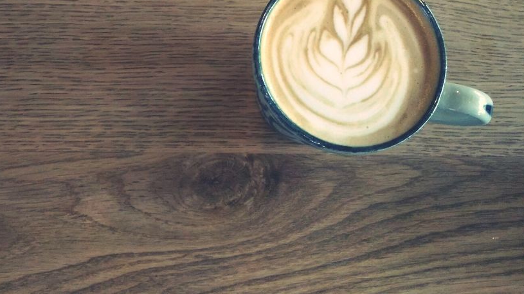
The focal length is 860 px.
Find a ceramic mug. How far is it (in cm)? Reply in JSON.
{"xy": [438, 106], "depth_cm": 40.2}
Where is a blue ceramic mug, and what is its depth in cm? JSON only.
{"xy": [355, 62], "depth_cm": 41.7}
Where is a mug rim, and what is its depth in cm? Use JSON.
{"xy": [296, 126], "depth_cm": 39.4}
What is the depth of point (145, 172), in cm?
44.6
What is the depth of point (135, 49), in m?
0.453
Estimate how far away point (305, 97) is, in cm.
41.2
